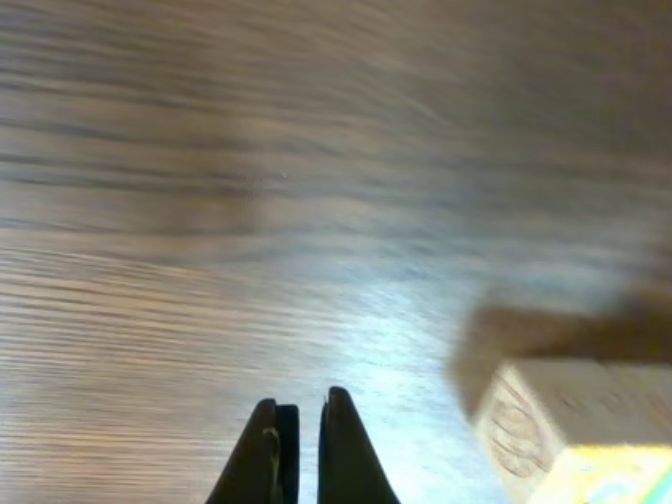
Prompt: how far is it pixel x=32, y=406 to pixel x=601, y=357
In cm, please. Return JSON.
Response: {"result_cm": 15.4}

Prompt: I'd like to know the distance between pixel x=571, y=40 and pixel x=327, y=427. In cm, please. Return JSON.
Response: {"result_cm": 8.4}

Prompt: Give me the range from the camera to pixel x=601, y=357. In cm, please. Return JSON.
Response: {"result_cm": 15.4}

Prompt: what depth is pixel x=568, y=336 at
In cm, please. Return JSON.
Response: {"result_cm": 14.6}

